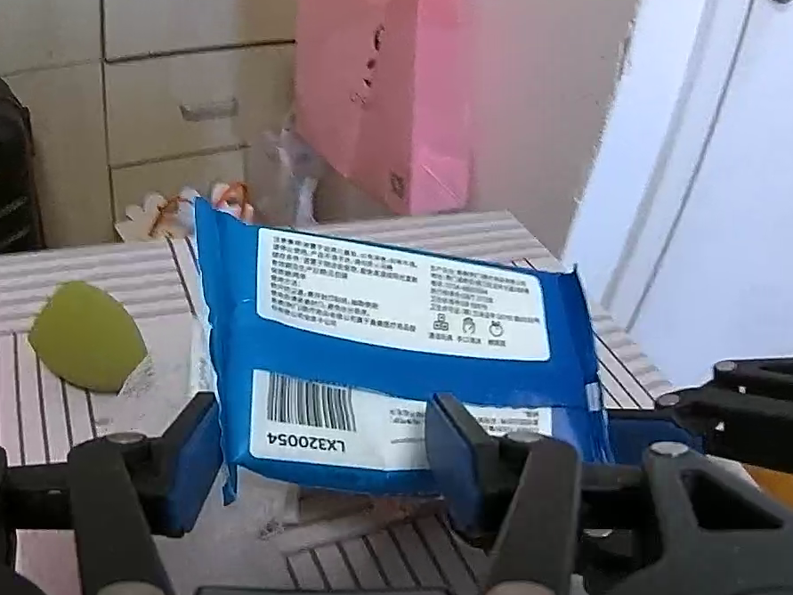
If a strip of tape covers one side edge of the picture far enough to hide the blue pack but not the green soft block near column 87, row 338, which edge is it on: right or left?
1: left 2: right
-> 2
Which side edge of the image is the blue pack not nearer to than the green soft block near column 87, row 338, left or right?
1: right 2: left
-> 2
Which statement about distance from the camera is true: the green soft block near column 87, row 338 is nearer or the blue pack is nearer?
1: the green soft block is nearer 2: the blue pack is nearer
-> 2
